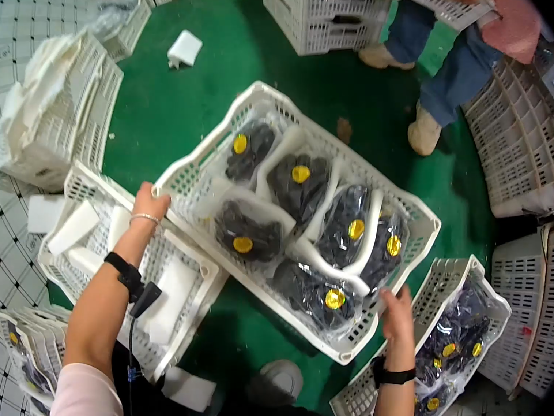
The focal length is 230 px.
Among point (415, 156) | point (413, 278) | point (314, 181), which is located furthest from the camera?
point (415, 156)

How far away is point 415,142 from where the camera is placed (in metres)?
0.554

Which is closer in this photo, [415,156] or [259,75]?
[415,156]

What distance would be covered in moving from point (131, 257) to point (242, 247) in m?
0.212

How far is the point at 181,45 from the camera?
592 mm

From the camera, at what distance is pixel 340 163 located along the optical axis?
1.510ft

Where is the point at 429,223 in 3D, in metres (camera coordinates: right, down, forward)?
(0.324, 0.034, 0.394)

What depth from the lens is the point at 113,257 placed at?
267mm

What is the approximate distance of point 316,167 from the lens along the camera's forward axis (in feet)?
1.506

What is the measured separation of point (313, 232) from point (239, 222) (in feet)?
0.499

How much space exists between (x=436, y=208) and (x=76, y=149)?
1089 millimetres

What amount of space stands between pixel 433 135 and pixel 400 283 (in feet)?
1.496

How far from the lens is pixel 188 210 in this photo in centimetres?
49.4

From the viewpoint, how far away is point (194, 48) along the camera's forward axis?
2.050ft

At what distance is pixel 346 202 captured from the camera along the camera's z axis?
1.453 feet

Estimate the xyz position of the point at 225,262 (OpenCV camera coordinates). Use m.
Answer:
(-0.094, 0.101, 0.397)

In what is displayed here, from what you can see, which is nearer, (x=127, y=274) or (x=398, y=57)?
(x=127, y=274)

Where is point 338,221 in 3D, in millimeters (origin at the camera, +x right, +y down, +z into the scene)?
(126, 26, 449)

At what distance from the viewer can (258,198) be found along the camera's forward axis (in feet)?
1.538

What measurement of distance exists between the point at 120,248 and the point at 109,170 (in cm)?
46.5

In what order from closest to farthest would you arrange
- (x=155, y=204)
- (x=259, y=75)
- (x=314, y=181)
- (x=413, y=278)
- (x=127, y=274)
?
(x=127, y=274)
(x=155, y=204)
(x=314, y=181)
(x=413, y=278)
(x=259, y=75)

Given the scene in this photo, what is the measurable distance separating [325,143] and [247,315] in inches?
17.35
